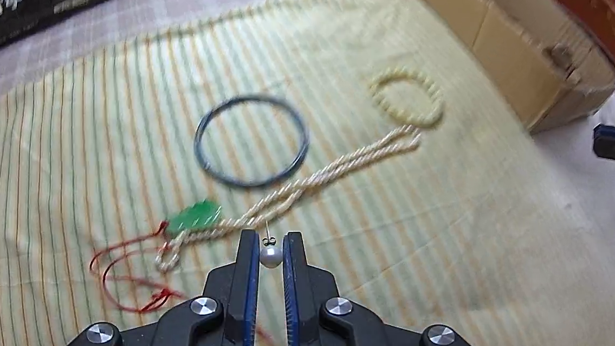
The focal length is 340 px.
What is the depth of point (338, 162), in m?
0.200
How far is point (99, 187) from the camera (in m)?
0.183
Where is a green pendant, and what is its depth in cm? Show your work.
Location: (199, 216)
Opposite edges: (167, 226), (221, 208)
Span in pixels = √((221 − 167)² + (226 − 208)²) = 57 px
True span ≈ 3.2 cm
Depth = focal length × true span ÷ span in pixels = 340 × 3.2 ÷ 57 = 19.1 cm
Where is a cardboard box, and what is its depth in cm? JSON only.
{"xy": [542, 62], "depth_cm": 18.6}
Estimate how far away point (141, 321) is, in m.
0.144
